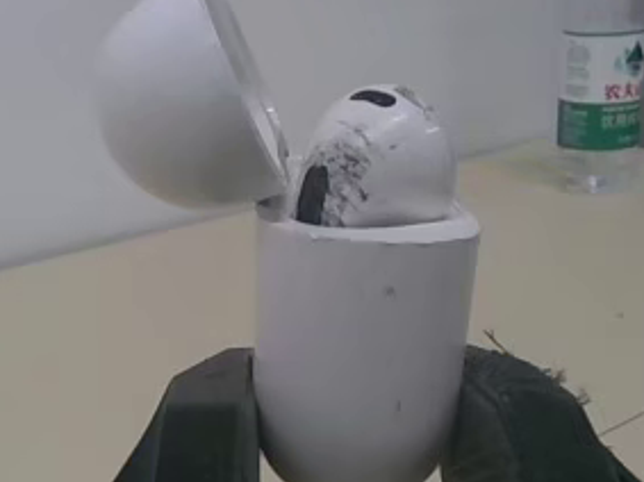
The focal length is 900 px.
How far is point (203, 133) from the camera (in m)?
0.074
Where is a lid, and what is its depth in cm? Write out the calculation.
Location: (190, 119)
Edge pixels: (140, 2), (220, 202)
Apparent size = sqrt((220 - 140)^2 + (202 - 2)^2) = 215 px
Real size: about 1.8 cm
Depth = focal length * real size / apparent size = 900 * 1.8 / 215 = 7.5 cm
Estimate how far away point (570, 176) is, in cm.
73.6
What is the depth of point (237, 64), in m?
0.076
